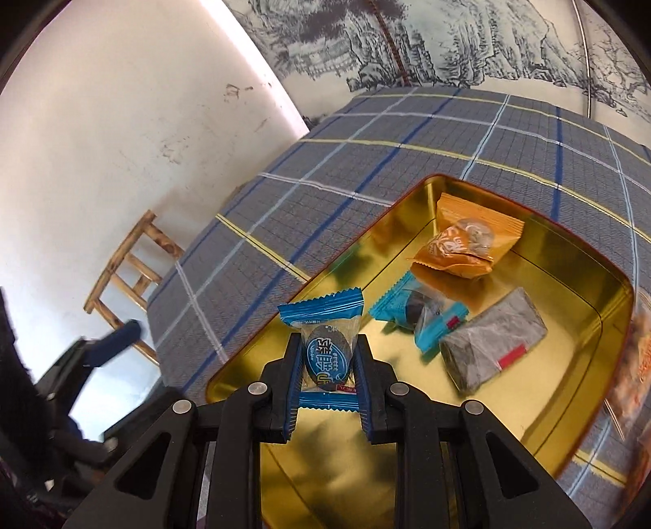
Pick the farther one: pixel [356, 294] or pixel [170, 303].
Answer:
The more distant is pixel [170, 303].
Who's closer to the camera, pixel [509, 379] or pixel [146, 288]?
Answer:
Pixel [509, 379].
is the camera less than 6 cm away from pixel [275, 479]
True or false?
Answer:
false
